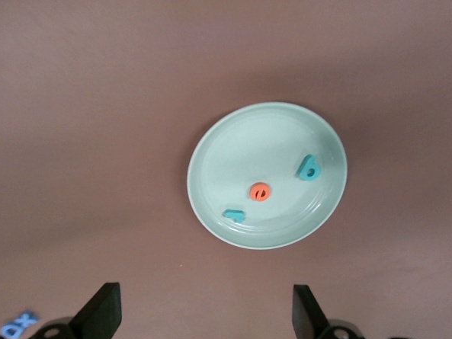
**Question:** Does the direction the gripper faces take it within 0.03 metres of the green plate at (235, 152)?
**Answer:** No

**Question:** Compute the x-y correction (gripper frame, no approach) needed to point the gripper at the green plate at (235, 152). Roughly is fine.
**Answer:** 0.02 metres right, then 0.07 metres up

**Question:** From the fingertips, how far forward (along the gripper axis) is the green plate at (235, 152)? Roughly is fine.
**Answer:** 0.21 metres

